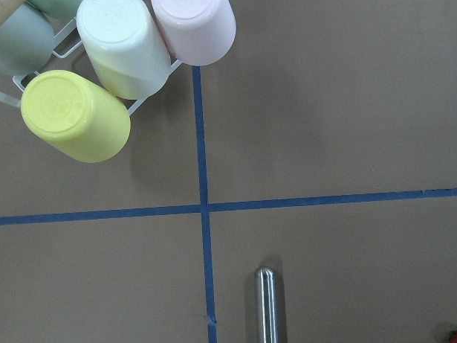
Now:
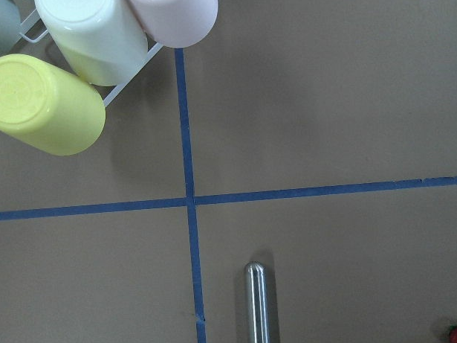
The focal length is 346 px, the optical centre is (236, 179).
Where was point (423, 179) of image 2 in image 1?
[424, 191]
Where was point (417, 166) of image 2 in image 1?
[418, 178]
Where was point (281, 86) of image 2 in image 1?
[290, 102]
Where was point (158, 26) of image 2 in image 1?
[183, 46]
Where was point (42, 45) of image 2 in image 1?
[69, 60]
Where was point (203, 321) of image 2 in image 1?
[214, 323]
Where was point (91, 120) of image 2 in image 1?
[119, 131]
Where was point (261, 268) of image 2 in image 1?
[270, 273]
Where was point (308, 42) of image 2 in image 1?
[316, 62]
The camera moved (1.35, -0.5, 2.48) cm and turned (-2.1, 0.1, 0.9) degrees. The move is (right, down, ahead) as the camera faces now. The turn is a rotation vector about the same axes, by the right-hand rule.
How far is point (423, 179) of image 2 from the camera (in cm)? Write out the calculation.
In image 1: (424, 191)
Lens distortion: small
Without the rotation = (424, 191) rotated by (2.1, -0.1, -0.9) degrees = (423, 175)
Parallax in y = 175 - 179 = -4 px, too small to triangulate
Depth by eye ~ 39.4 cm
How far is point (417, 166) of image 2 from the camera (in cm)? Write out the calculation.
In image 1: (418, 178)
Lens distortion: small
Without the rotation = (418, 178) rotated by (2.1, -0.1, -0.9) degrees = (417, 162)
Parallax in y = 162 - 166 = -4 px, too small to triangulate
Depth by eye ~ 39.4 cm
